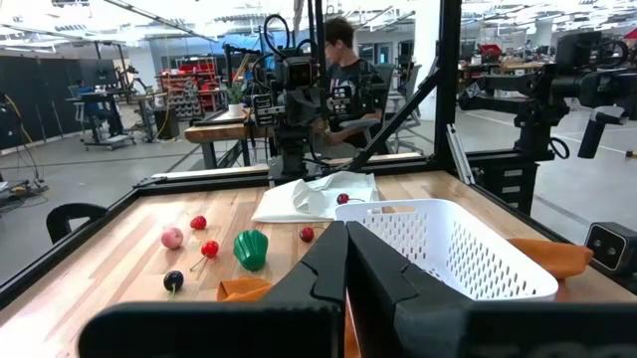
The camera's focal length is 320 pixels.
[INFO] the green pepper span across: 4.4 cm
